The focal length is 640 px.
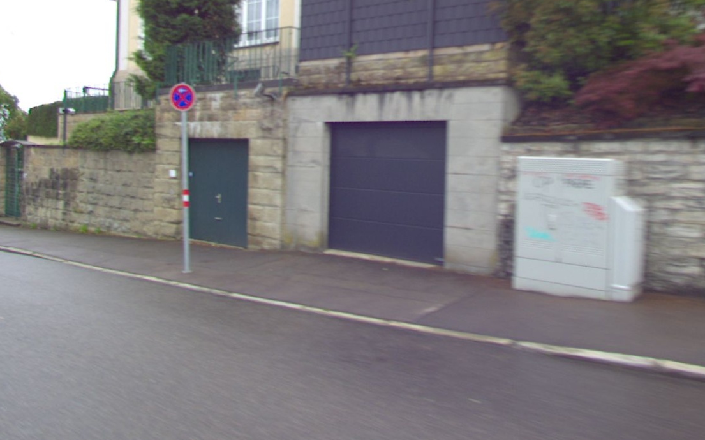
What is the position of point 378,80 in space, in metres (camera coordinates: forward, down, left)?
(10.45, -2.26, -0.42)

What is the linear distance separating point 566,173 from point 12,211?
18789 mm

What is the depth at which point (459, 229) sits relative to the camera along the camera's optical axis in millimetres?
9323

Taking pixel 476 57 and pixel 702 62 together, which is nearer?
pixel 702 62

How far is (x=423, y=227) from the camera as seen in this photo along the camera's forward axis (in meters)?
10.0

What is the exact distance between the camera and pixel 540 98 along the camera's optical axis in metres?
9.17

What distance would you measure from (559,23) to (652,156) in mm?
2074

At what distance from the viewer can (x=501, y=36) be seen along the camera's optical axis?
29.3 ft

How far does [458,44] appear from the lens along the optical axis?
940 centimetres

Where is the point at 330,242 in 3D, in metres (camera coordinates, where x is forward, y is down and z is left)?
(11.31, 0.37, 0.37)

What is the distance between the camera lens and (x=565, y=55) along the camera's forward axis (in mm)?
8264

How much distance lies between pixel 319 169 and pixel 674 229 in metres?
5.87

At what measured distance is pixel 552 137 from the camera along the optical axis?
8290 mm

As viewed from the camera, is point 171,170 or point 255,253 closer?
point 255,253

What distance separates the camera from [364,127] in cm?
1074

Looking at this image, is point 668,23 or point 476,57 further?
point 476,57

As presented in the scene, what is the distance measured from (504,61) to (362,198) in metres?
3.36

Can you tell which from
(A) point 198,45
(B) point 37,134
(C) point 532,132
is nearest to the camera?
(C) point 532,132

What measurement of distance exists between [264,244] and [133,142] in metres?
4.90

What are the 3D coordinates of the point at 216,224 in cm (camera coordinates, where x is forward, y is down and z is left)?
(1346, 8, 282)

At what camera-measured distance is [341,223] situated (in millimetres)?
11176

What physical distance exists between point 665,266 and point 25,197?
58.8 feet

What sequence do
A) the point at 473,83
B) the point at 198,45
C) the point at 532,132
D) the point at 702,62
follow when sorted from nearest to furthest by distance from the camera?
the point at 702,62
the point at 532,132
the point at 473,83
the point at 198,45
